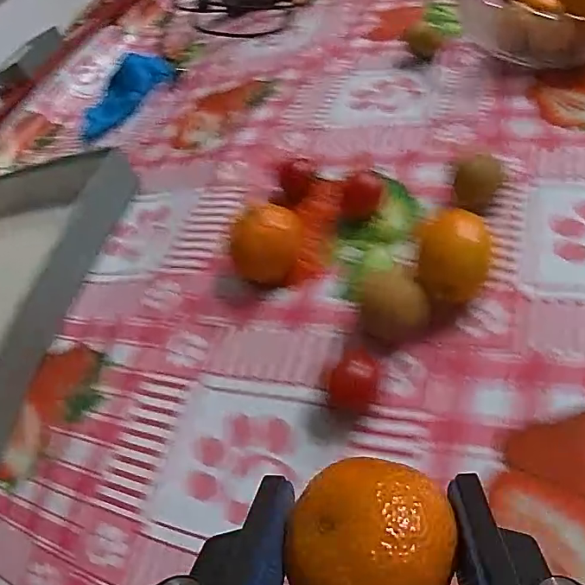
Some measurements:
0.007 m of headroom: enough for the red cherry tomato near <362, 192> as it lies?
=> Nope
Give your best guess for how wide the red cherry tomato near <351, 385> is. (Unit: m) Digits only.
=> 0.02
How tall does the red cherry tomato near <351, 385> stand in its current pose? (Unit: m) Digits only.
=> 0.02
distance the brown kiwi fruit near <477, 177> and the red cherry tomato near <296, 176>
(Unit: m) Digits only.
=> 0.09
